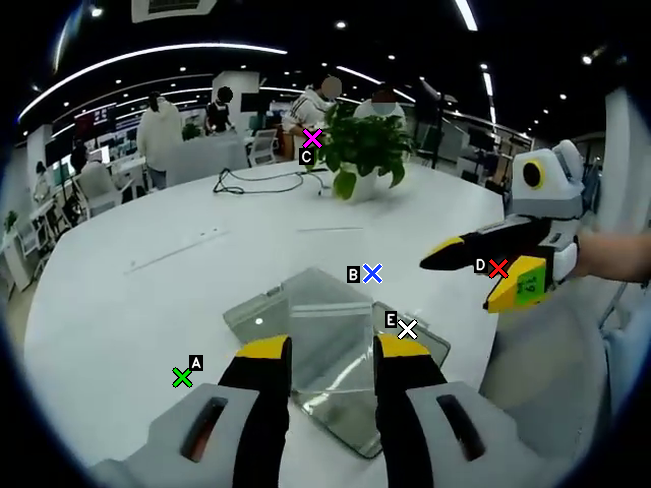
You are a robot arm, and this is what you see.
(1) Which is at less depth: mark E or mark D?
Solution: mark D
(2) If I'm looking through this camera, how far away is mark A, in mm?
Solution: 176
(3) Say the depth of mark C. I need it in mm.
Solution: 1391
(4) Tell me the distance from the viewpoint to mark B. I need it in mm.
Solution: 388
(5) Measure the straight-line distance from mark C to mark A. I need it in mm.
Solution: 1517
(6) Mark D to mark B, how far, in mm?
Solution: 242
